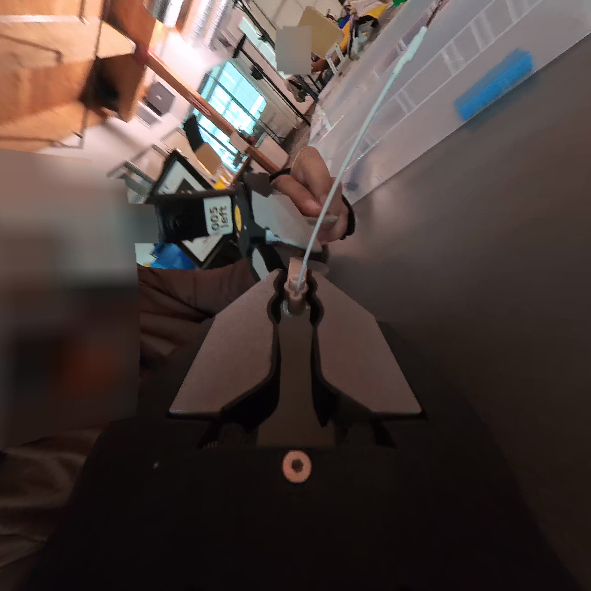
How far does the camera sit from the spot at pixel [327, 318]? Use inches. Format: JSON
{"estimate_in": 3.8}

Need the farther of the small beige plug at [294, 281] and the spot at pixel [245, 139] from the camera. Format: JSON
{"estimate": "spot at pixel [245, 139]"}

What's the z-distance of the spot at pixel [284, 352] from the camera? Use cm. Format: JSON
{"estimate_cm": 31.5}

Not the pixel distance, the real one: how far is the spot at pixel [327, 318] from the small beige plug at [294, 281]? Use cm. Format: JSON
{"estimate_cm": 3.6}

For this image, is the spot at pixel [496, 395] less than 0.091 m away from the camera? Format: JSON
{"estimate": false}

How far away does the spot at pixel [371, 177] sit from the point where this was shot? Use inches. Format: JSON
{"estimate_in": 13.3}

